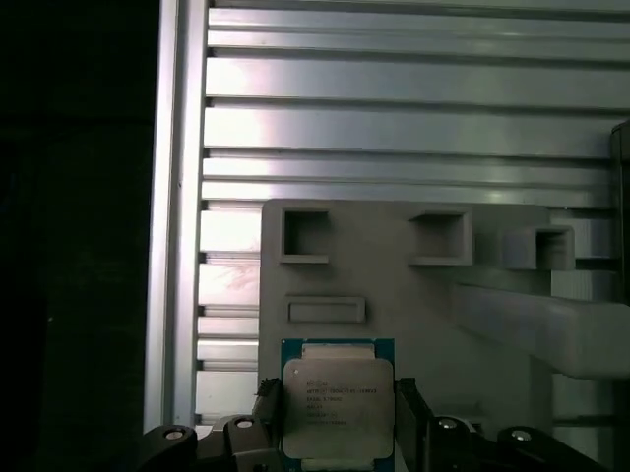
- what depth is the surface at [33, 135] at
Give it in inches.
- 44.1 in
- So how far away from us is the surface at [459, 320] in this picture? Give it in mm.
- 279 mm
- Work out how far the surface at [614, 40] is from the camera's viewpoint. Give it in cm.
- 30.7 cm
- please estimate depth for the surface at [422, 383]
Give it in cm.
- 28.5 cm
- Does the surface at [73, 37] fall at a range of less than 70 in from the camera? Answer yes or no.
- yes
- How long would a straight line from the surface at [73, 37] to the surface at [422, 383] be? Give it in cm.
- 135.7 cm
